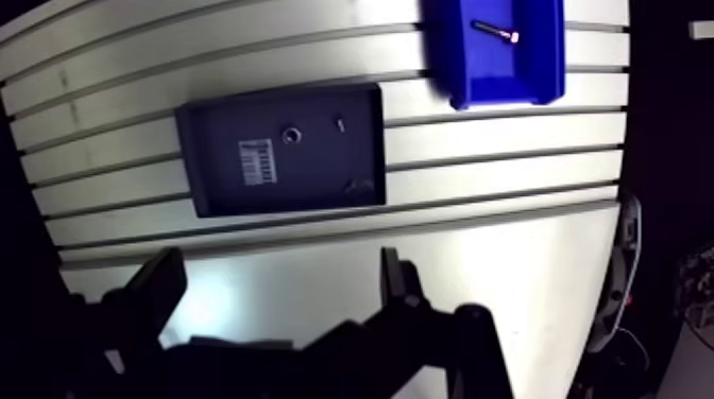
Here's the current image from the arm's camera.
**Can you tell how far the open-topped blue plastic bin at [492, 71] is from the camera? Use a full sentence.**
The depth of the open-topped blue plastic bin at [492, 71] is 394 millimetres.

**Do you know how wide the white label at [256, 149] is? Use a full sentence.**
The white label at [256, 149] measures 36 millimetres across.

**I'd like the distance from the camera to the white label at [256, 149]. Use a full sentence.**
The scene depth at the white label at [256, 149] is 423 millimetres.

